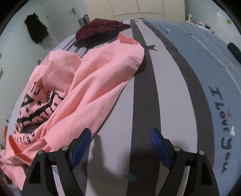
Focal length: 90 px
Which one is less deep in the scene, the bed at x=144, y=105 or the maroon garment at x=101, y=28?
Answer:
The bed
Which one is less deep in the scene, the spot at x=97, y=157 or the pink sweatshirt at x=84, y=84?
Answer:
The spot at x=97, y=157
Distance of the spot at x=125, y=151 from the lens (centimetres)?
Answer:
11.3cm
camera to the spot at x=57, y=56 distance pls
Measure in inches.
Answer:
5.6in
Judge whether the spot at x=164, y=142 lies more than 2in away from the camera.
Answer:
Yep
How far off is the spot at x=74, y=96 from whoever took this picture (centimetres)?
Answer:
14.4cm
